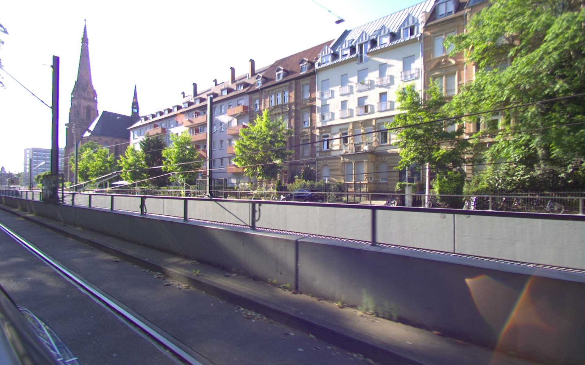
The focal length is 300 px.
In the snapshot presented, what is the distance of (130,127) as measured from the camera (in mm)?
74064

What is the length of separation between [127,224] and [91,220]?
9.11 ft

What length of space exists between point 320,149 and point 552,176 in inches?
867

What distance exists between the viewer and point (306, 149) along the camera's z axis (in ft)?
125

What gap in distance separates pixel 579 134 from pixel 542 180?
4.07m

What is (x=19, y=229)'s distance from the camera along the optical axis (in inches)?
422

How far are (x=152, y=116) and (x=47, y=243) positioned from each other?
66.4 m

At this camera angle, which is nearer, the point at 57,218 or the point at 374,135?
the point at 57,218

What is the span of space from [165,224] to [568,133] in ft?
83.1

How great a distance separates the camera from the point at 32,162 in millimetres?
60654

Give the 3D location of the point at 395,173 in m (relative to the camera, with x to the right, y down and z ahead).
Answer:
(10.68, -0.81, 30.27)

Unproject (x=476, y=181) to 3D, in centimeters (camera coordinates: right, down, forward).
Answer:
(1460, 0, 2348)

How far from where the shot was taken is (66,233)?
9.12 metres

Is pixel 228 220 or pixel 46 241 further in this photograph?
pixel 228 220

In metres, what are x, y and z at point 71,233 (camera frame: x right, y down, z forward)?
(-6.34, 1.47, 8.91)

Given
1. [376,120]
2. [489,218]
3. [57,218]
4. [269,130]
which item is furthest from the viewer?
[376,120]

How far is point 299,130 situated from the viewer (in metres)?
38.6

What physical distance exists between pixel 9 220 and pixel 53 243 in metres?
8.77

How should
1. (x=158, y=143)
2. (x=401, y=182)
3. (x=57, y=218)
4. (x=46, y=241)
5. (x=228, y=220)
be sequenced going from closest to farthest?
1. (x=46, y=241)
2. (x=57, y=218)
3. (x=228, y=220)
4. (x=401, y=182)
5. (x=158, y=143)

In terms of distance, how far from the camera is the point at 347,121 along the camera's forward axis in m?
33.9

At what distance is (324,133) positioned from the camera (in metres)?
36.2

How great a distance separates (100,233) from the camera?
8.75 m

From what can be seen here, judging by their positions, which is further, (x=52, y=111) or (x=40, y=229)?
(x=52, y=111)
